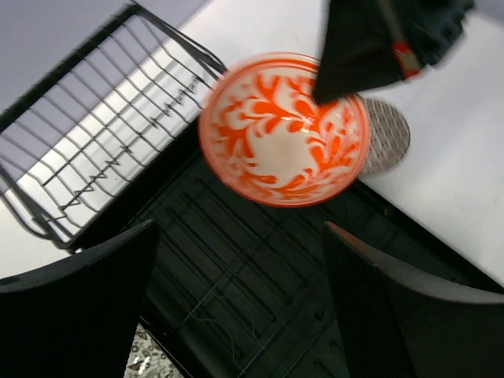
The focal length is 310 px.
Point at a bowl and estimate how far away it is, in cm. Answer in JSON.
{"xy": [286, 151], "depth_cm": 25.4}
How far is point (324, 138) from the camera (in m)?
0.25
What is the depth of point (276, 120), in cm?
25.6
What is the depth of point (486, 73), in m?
0.47
